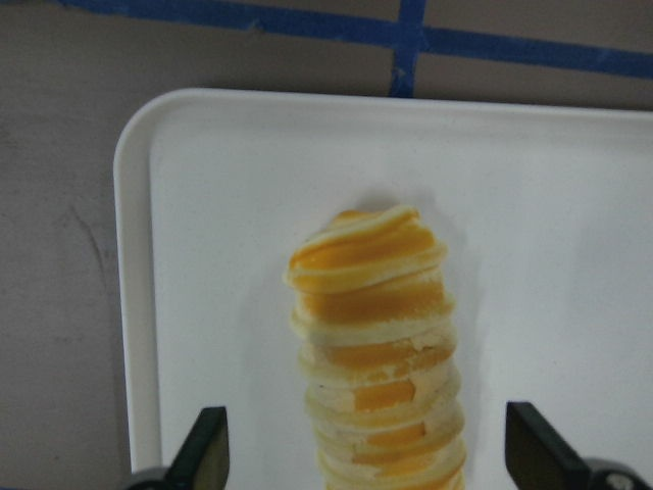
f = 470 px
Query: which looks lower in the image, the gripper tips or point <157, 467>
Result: point <157, 467>
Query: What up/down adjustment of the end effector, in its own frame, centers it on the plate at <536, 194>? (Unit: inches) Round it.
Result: up 3 in
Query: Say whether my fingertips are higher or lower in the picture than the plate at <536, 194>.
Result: lower
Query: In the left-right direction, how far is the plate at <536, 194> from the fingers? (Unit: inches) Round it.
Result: right 3 in
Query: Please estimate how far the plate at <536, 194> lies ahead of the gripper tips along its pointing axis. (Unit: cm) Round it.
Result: 5 cm
